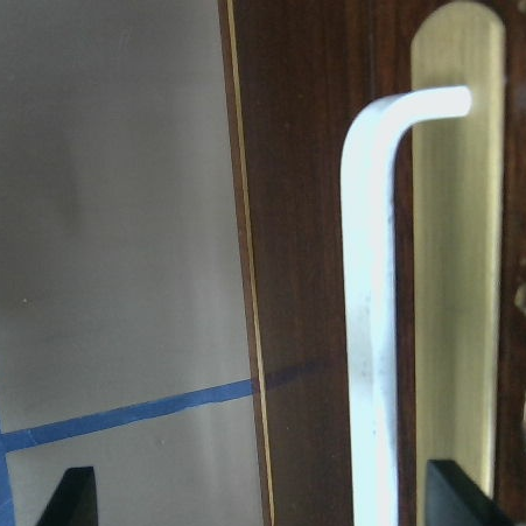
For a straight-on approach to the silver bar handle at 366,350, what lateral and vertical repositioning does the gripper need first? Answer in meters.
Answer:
right 0.028; up 0.040
